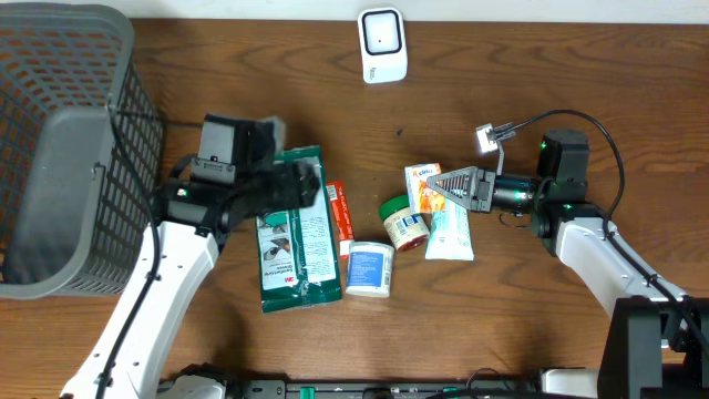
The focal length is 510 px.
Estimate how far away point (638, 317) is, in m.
0.44
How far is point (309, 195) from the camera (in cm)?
68.2
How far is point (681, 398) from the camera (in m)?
0.44
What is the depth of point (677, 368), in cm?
46.2
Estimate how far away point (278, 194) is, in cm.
67.0
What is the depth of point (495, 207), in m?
0.74
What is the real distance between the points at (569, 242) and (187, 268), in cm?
43.6
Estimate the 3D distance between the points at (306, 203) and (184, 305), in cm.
23.9
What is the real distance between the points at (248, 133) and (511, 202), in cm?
38.4
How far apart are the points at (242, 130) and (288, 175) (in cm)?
10.9
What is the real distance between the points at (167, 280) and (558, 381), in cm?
49.5
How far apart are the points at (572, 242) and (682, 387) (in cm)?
19.8
